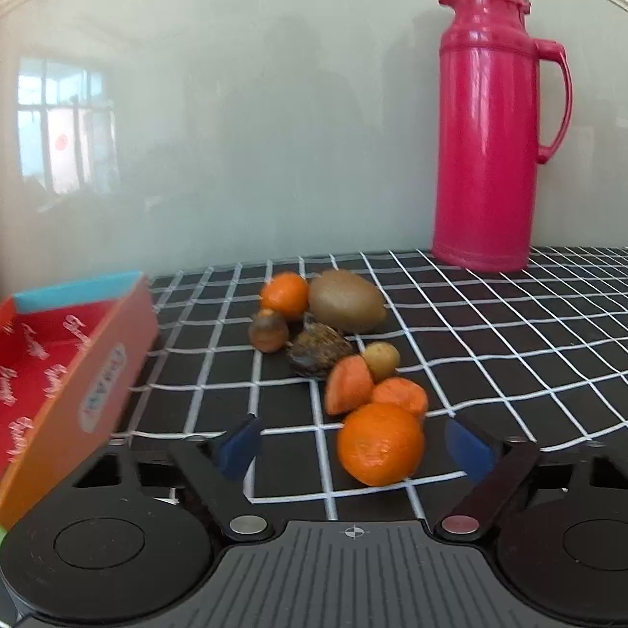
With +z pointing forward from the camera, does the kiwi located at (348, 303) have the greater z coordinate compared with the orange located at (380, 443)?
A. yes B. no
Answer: A
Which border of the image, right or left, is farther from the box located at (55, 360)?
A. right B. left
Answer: A
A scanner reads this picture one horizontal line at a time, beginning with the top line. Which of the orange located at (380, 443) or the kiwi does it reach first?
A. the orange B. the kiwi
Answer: B
